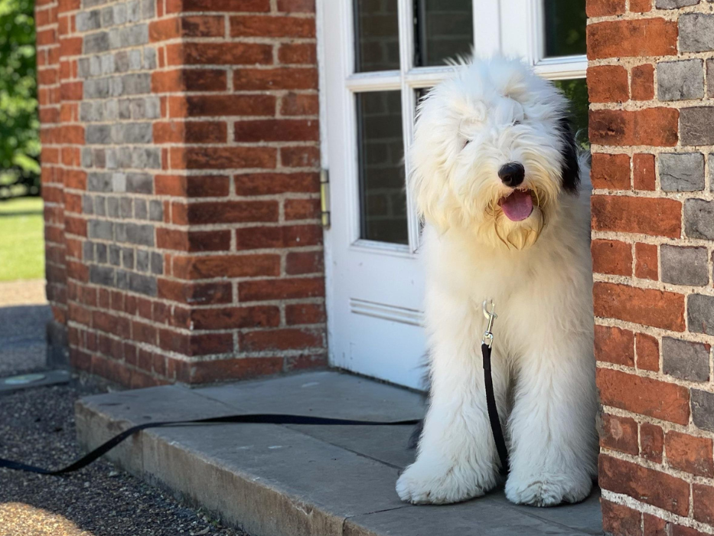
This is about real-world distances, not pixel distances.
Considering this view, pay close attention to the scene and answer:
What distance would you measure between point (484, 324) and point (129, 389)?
2910mm

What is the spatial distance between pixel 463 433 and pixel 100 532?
146 cm

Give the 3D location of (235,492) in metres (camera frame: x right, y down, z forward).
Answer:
(-0.41, 0.75, 3.68)

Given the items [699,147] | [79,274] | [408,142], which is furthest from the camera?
[79,274]

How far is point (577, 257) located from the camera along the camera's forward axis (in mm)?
3088

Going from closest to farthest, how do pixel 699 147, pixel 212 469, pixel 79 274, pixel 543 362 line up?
pixel 699 147
pixel 543 362
pixel 212 469
pixel 79 274

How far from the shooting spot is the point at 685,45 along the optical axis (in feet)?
7.82

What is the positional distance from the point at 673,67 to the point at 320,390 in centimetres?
272

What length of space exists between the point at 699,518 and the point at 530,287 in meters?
0.86

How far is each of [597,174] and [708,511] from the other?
0.83m

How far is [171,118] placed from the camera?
4.99 meters

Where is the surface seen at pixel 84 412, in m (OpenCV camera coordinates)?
(-1.21, 0.64, 4.87)

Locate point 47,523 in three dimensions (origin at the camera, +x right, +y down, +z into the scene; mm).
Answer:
(-1129, 930, 4008)

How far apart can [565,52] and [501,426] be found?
1.37 meters

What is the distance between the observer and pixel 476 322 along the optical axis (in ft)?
10.6

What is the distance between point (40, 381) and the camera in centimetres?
650

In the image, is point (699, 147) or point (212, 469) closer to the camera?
point (699, 147)

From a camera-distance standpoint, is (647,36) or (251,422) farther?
(251,422)

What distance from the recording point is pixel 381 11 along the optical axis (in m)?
4.71

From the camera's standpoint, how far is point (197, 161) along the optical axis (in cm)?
492

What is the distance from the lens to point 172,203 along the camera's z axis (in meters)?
5.04

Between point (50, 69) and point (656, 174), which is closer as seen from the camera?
point (656, 174)

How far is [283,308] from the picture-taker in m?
5.12
